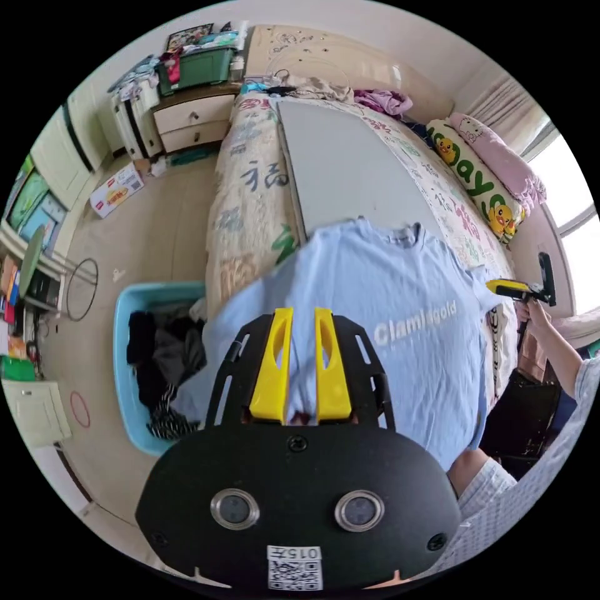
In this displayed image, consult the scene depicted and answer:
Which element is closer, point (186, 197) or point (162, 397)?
point (162, 397)

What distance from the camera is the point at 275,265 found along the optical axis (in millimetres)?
291

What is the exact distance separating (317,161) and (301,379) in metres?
0.489

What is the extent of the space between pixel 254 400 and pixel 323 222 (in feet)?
1.050

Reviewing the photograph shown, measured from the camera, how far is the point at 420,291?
0.318 meters

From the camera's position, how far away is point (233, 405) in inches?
2.42

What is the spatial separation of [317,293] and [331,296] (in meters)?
0.024

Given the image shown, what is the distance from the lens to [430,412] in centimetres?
26.6

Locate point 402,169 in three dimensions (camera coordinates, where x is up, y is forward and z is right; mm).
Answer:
(506, 465, 370)

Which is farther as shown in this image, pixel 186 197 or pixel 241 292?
pixel 186 197

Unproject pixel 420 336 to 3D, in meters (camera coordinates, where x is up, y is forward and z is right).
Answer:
(-0.059, 0.295, 0.233)

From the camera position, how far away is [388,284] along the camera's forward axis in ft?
0.991

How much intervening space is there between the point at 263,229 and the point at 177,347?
45.3 cm

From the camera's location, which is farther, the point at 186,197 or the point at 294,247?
the point at 186,197

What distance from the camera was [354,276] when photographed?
0.949ft

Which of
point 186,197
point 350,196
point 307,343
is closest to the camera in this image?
point 307,343

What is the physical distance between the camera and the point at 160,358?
432mm

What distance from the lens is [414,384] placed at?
0.272 m

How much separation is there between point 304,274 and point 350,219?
174 millimetres

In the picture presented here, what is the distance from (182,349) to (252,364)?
1.771ft

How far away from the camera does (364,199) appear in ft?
1.154

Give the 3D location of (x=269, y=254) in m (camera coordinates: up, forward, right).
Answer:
(0.091, 0.296, -0.058)

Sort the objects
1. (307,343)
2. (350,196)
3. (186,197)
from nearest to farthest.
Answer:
(307,343) < (350,196) < (186,197)
